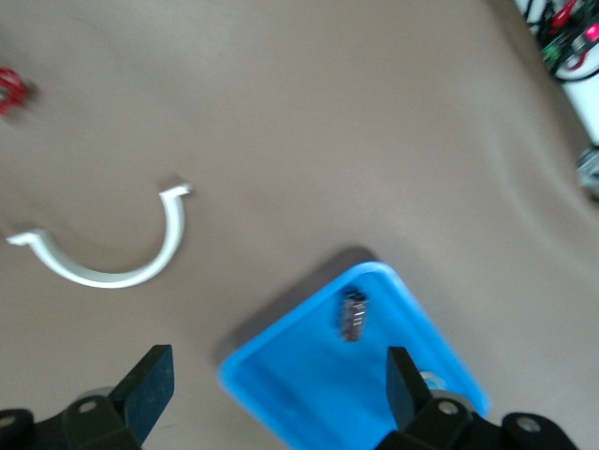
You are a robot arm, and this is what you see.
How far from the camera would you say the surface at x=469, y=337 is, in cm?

That's 52.1 cm.

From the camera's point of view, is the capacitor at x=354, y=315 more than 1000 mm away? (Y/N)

N

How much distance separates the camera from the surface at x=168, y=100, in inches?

It's roughly 15.3 in from the lens.

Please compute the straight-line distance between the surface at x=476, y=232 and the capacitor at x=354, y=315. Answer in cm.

About 19.4 cm, straight-line.

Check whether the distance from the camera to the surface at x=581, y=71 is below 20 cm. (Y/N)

N

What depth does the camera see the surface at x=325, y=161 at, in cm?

The camera is 42.5 cm from the surface at x=325, y=161.

